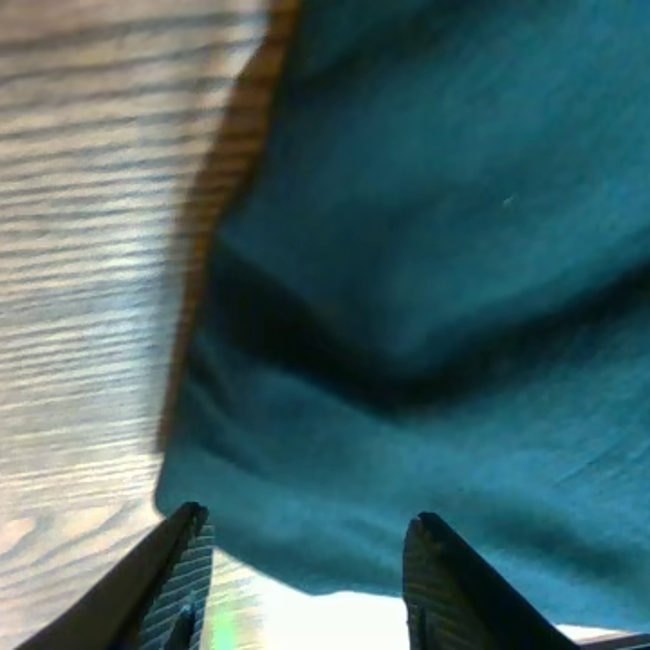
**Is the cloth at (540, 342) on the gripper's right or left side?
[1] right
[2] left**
[1]

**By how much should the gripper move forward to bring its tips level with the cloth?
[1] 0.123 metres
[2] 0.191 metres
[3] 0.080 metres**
[3]

